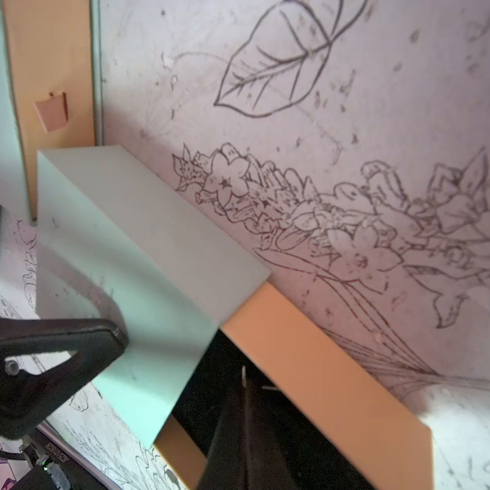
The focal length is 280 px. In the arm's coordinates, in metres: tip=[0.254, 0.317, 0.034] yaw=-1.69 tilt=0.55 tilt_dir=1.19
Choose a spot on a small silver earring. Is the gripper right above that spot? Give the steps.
Small silver earring: at (243, 375)
Spot straight below the gripper: (277, 349)
Error right in the picture: about -0.002 m
Error up in the picture: about 0.008 m, after correcting for the viewing angle (in raw pixels, the point is below the landing spot)
Picture right, in the arm's axes = (cos(yaw), sin(yaw)) = (cos(-1.69), sin(-1.69)) = (-0.119, -0.993)
Picture up, in the arm's axes = (-sin(yaw), cos(yaw)) = (0.993, -0.119)
Move = error right * picture right + error up * picture up = -0.002 * (-0.119, -0.993) + 0.008 * (0.993, -0.119) = (0.008, 0.001) m
Goal = tip + move = (0.254, 0.317) + (0.008, 0.001) = (0.262, 0.318) m
Distance to move = sqrt(0.008^2 + 0.001^2) = 0.008 m
Lined up (within 0.02 m)? 0.008 < 0.02, so yes
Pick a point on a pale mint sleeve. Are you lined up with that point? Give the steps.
Pale mint sleeve: at (135, 237)
Spot straight below the gripper: (277, 349)
Error right in the picture: about -0.036 m
Error up in the picture: about 0.051 m
Picture right, in the arm's axes = (cos(yaw), sin(yaw)) = (cos(-1.69), sin(-1.69)) = (-0.119, -0.993)
Picture up, in the arm's axes = (-sin(yaw), cos(yaw)) = (0.993, -0.119)
Move = error right * picture right + error up * picture up = -0.036 * (-0.119, -0.993) + 0.051 * (0.993, -0.119) = (0.055, 0.030) m
Goal = tip + move = (0.254, 0.317) + (0.055, 0.030) = (0.309, 0.347) m
Distance to move = sqrt(0.055^2 + 0.030^2) = 0.063 m
Lined up (within 0.02 m)? 0.063 >= 0.02, so no
